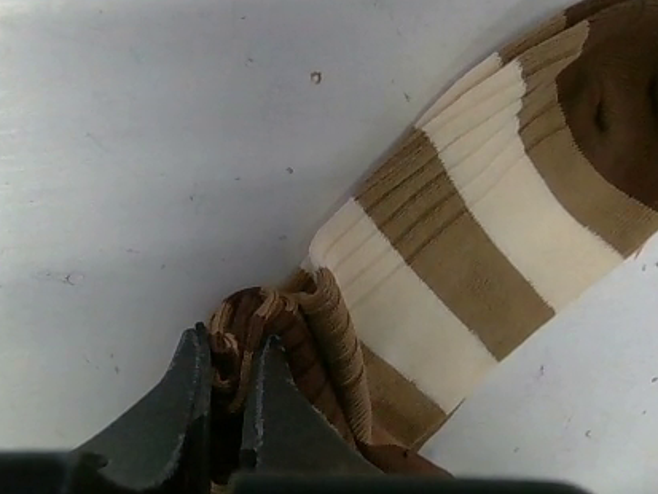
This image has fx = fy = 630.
Operator: What is the distance between the camera and pixel 42,292 (inches)? Leave out the unit.
Robot: 5.6
Operator: How far from the camera would you say pixel 437,185 is (inches)? Leave out the unit.
Robot: 6.6
Operator: Where along the depth axis is pixel 155,56, counting from the camera (inches)? Leave out the unit.
Robot: 5.3
Operator: which one is more distant pixel 110,397 or pixel 553,235
Robot: pixel 553,235
Operator: How far back from the lens is pixel 438,152 (inches)? Leave out the unit.
Robot: 6.5
Operator: how far away is pixel 415,206 from the camera in this shot
(Unit: inches) Leave out the unit.
Robot: 6.6
